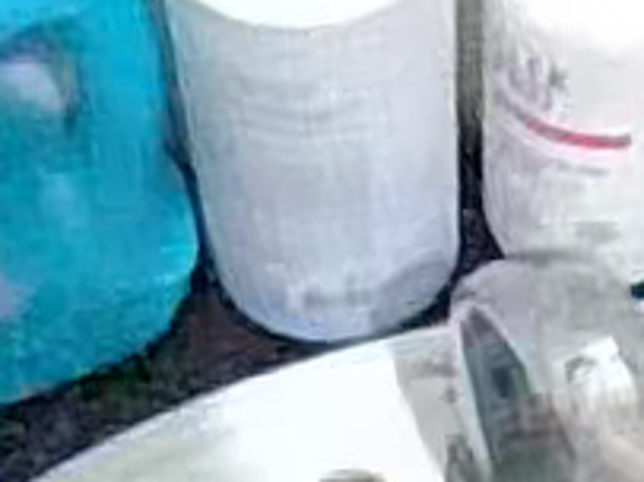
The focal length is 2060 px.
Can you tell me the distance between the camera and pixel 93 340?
2.107 feet

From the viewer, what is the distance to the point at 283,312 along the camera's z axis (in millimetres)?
654

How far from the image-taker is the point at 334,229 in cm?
61.9

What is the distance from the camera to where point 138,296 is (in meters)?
0.637

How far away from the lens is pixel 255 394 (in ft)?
2.094

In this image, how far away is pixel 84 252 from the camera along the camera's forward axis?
0.619 m

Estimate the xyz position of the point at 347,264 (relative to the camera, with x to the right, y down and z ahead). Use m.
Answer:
(0.008, 0.007, 0.632)

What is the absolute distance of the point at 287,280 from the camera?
2.114ft

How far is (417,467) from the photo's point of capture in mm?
632

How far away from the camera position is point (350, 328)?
2.138ft

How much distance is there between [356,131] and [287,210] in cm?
4.9

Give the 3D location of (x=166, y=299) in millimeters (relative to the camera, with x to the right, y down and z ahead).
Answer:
(-48, 18, 644)

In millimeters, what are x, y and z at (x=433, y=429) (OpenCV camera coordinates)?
(34, 58, 638)
